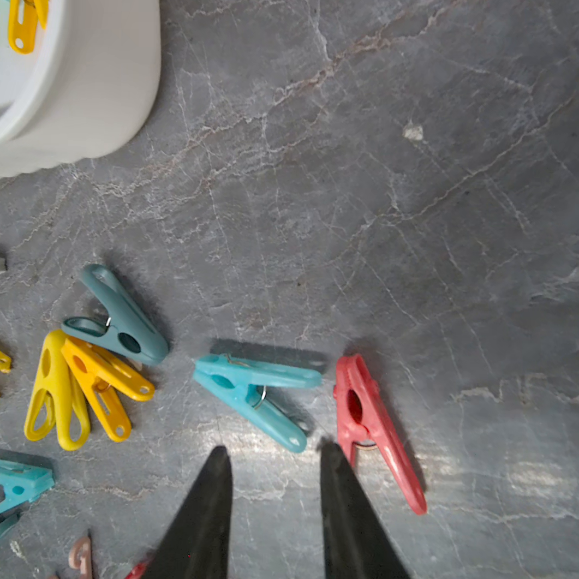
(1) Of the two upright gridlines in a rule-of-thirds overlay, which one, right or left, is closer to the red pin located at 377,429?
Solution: Right
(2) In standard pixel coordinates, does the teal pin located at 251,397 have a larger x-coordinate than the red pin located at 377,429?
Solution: No
